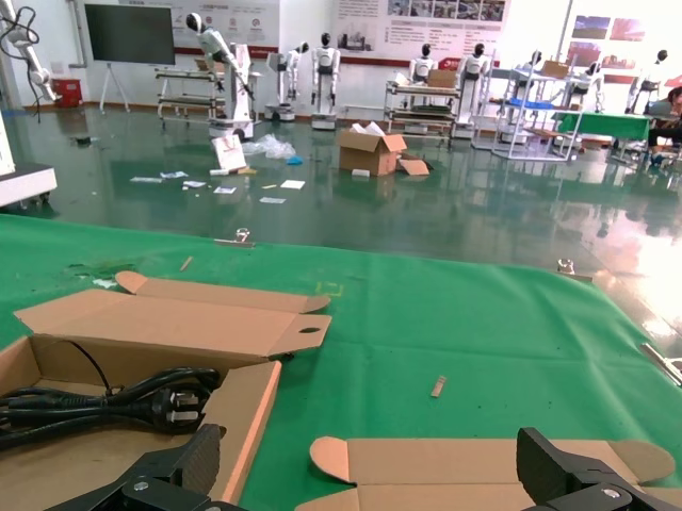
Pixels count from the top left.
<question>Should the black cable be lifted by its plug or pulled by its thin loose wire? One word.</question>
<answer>Plug</answer>
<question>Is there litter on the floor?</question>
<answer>Yes, pieces of paper and plastic are scattered on the floor.</answer>
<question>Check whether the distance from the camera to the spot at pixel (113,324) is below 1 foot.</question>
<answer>No.</answer>
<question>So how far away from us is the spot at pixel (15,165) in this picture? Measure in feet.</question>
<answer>About 8.8 feet.</answer>
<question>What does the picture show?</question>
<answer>Open cardboard boxes, one holding a black cable, sit on a green-covered table in a large room with white robots and litter on a shiny green floor.</answer>
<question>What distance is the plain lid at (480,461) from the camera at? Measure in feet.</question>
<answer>About 1.2 feet.</answer>
